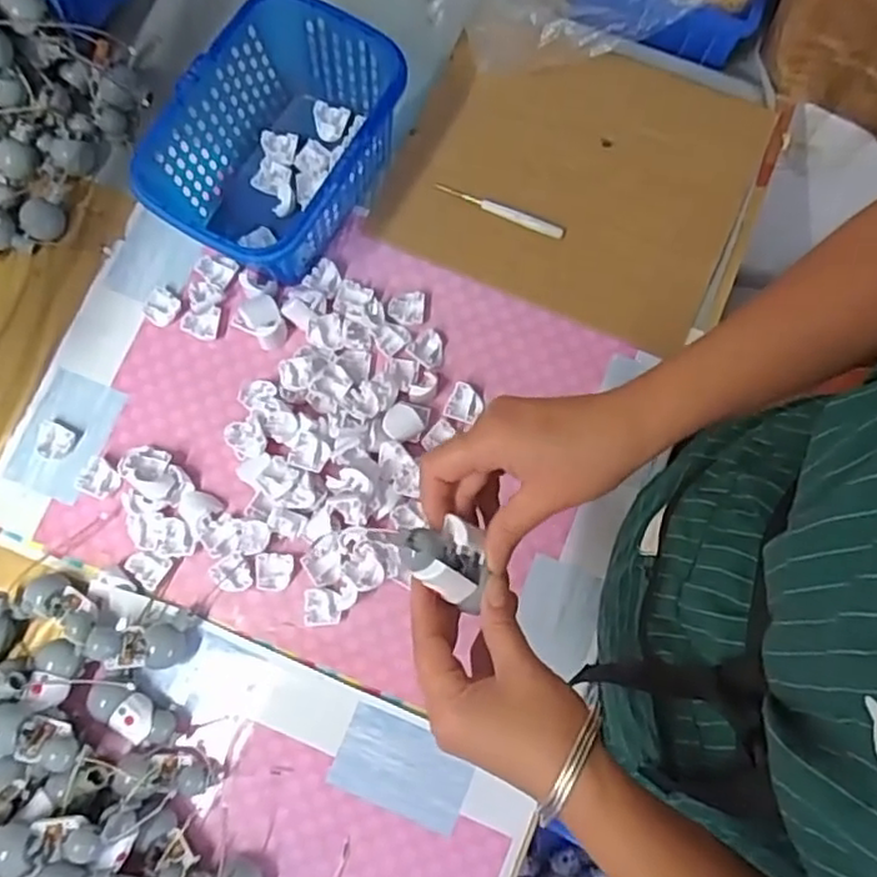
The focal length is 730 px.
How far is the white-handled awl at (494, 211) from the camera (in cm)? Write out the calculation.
Edges: (436, 186), (564, 236)
Actual size: about 12.9 cm
Apparent size = sqrt((564 - 436)^2 + (236 - 186)^2) = 137 px
Depth = focal length * actual size / apparent size = 730 * 12.9 / 137 = 68.7 cm
